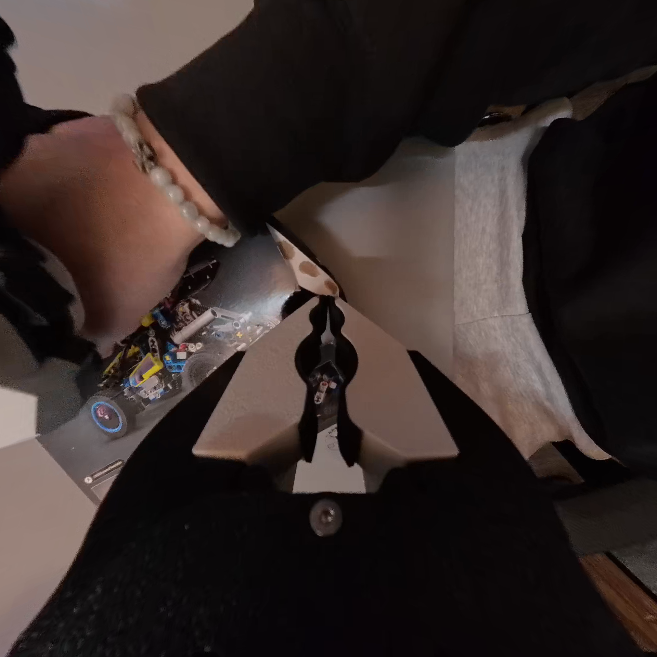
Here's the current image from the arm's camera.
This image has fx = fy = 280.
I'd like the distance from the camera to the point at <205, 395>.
Roughly 8.0 centimetres from the viewpoint.

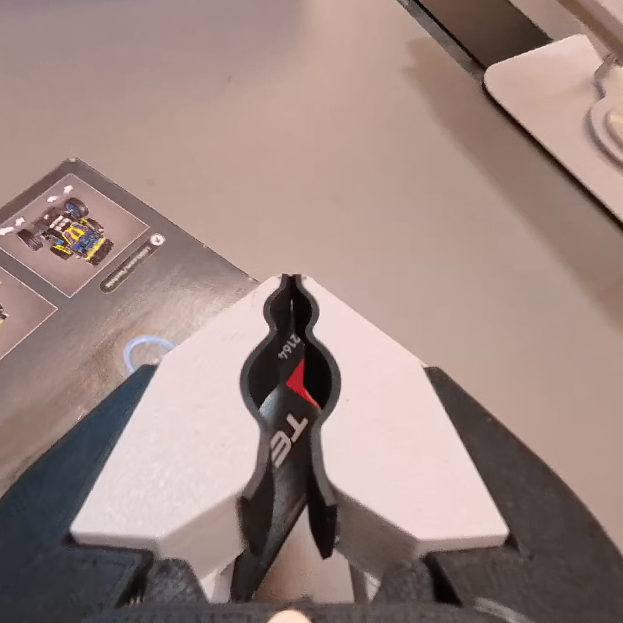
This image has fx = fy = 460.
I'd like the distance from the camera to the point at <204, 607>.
Roughly 5.1 centimetres from the viewpoint.

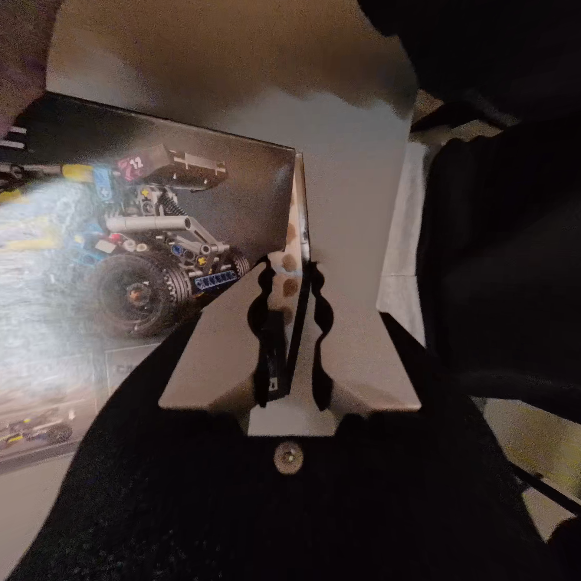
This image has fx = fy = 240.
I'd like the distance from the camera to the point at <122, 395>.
Roughly 6.5 centimetres from the viewpoint.

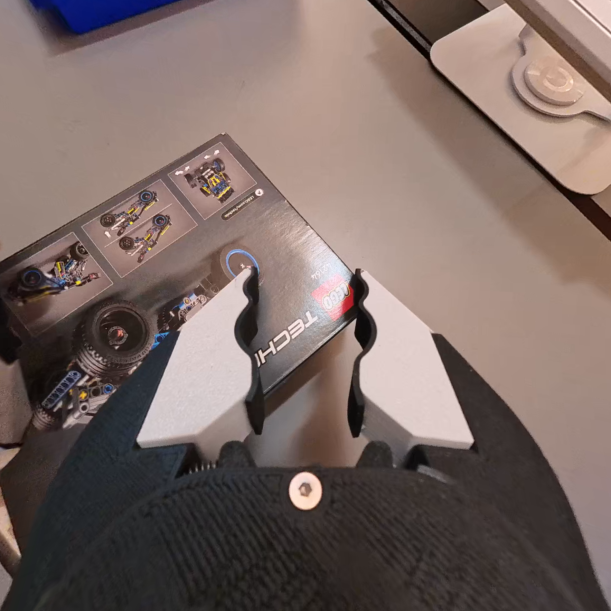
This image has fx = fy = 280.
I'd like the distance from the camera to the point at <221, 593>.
Roughly 4.0 centimetres from the viewpoint.

